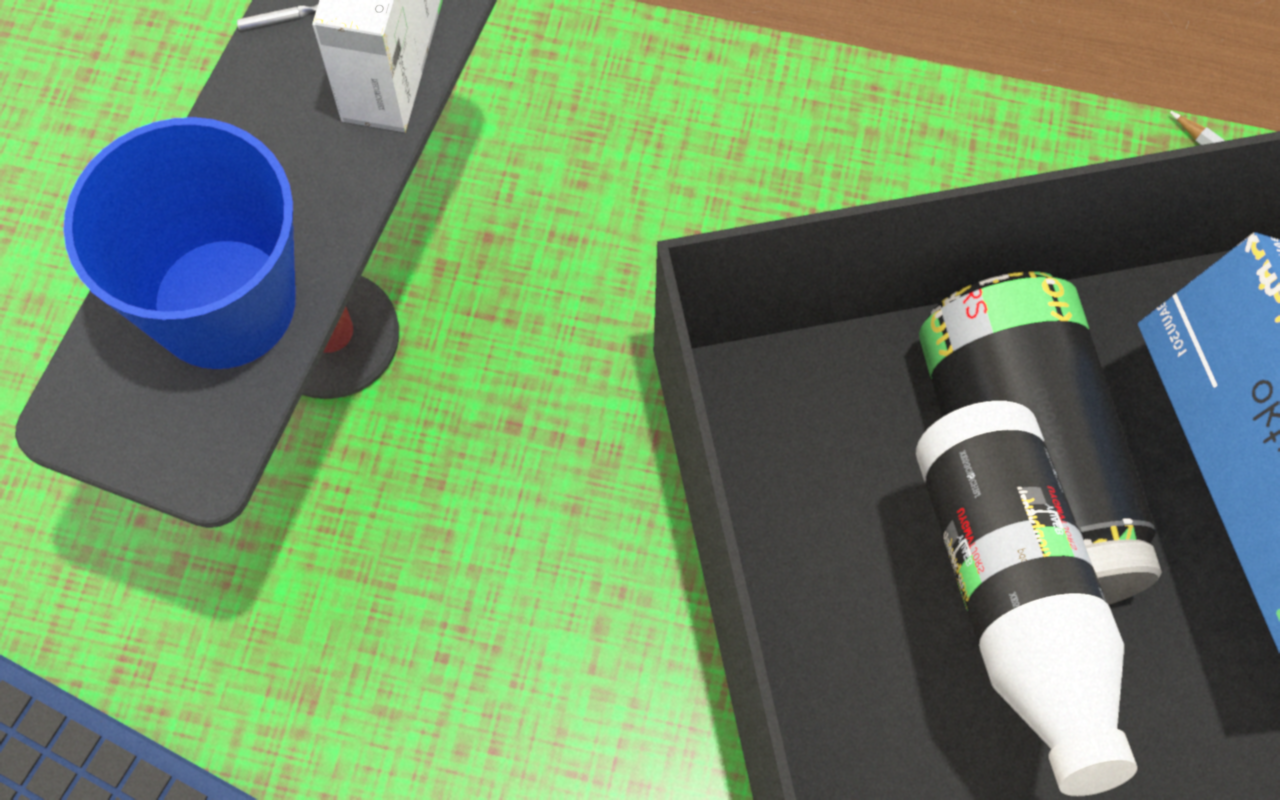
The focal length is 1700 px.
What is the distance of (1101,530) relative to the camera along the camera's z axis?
73.8 cm

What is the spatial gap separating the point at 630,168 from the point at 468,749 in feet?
1.028

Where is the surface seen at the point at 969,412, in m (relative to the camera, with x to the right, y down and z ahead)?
(0.139, 0.005, 0.717)

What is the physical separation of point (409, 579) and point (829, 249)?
0.252 meters

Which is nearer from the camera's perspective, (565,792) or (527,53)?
(565,792)

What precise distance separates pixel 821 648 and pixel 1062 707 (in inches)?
6.55

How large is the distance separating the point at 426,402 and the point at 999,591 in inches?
12.24

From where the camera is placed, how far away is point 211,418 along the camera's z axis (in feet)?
2.212

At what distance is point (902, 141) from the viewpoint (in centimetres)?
90.0

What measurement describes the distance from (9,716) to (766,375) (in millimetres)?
389

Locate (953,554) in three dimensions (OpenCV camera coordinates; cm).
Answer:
(13.0, 6.4, 70.3)

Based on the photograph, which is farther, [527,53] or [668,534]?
[527,53]

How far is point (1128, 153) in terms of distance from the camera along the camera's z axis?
2.948 ft

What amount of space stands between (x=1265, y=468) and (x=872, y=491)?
18.5 centimetres

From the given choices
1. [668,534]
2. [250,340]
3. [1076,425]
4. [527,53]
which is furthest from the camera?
[527,53]

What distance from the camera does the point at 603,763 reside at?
77.7 centimetres

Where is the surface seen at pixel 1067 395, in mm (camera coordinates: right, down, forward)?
(192, -2, 761)

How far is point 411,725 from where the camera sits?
30.83 inches

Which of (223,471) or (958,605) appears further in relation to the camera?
(958,605)

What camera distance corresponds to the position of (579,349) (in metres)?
0.854

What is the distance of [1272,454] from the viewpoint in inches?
28.34

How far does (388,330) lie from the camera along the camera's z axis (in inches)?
33.42

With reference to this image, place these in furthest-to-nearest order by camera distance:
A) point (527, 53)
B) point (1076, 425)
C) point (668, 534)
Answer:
point (527, 53) > point (668, 534) > point (1076, 425)
